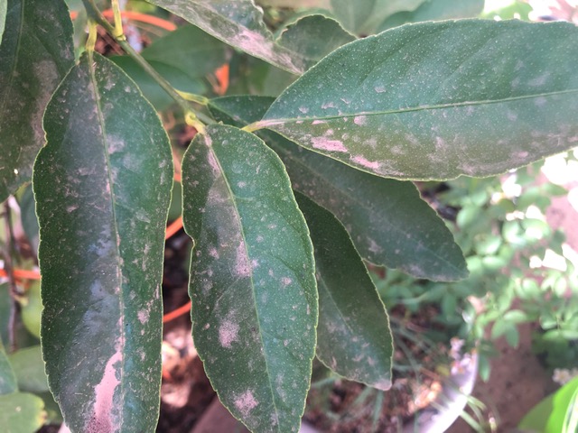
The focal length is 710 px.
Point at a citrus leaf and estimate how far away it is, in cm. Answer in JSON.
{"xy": [362, 203], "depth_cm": 22.1}
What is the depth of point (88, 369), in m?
0.177
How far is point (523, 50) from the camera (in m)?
0.174
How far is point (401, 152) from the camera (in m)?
0.178
